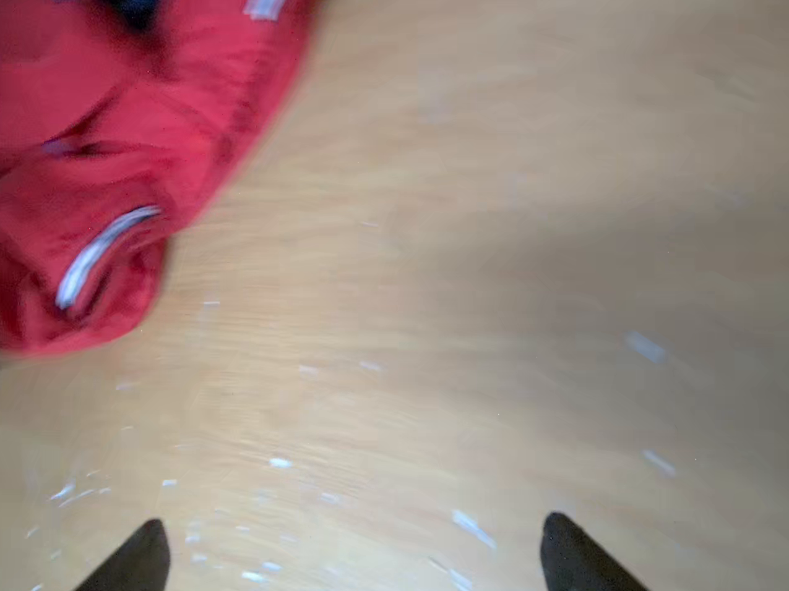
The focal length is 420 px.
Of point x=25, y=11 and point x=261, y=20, point x=261, y=20 is lower.
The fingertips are 0.12 meters off the table.
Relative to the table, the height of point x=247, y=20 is 0.05 meters.
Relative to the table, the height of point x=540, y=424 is 0.00 meters.
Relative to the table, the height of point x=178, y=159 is 0.03 meters.
